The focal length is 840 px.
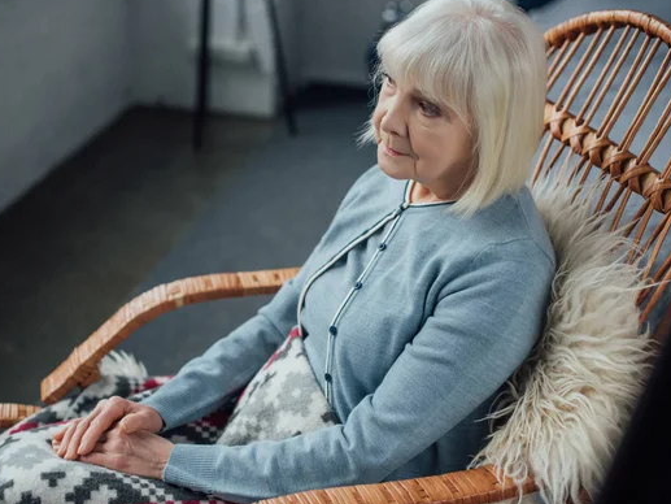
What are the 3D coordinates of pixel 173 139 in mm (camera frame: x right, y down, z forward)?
(-623, -431, 3219)

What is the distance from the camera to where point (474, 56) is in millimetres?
983

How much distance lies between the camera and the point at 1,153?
2601 millimetres

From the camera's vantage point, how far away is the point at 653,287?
1.17 metres

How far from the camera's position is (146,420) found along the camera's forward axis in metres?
1.17

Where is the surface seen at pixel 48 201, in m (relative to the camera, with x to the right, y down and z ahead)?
(-0.94, -0.16, 2.75)

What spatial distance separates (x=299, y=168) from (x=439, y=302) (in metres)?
2.08

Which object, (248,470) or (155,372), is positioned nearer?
(248,470)

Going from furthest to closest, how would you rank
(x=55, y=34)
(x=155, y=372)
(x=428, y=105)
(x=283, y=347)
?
(x=55, y=34)
(x=155, y=372)
(x=283, y=347)
(x=428, y=105)

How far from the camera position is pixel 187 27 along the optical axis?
3277 millimetres

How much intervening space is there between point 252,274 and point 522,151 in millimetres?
563

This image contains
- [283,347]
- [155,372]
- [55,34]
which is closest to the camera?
[283,347]

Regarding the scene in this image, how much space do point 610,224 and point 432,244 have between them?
29 cm

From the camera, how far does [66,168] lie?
2.96 metres

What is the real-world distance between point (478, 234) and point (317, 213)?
1765 mm

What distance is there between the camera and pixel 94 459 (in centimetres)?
111

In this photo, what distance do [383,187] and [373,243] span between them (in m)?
0.11

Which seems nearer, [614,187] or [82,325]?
[614,187]

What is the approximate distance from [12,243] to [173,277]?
1.72ft

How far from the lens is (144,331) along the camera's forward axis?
7.27 ft

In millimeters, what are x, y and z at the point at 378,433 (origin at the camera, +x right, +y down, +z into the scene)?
(53, 225, 1044)

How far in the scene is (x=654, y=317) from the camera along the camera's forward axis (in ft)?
3.86

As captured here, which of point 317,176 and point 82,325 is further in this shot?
point 317,176
